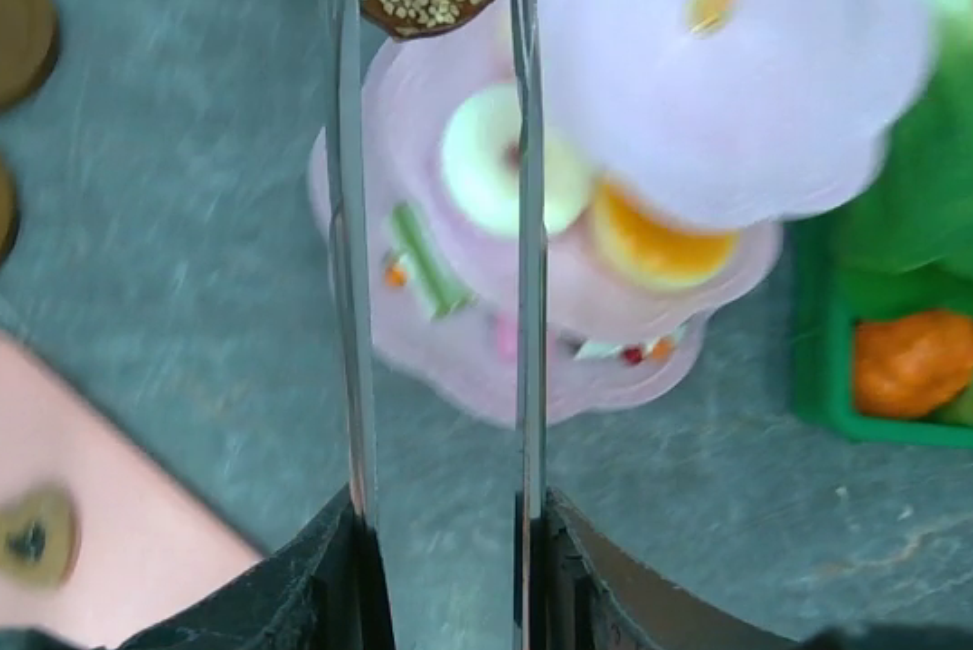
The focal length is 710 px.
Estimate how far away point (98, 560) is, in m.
0.380
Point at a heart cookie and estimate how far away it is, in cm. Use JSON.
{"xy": [28, 538], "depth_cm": 36.6}
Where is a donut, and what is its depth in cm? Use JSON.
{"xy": [655, 254], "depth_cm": 30.7}
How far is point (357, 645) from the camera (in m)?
0.118
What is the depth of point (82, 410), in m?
0.386
